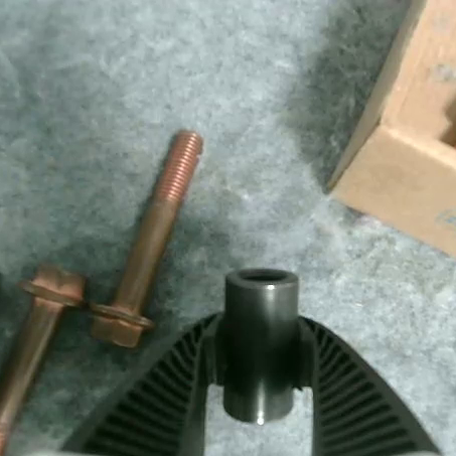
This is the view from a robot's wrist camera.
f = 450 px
* **grip width for the sleeve:** 2.2 centimeters
* **the sleeve size along longest axis:** 3.9 centimeters
* **camera depth of the sleeve:** 10.9 centimeters
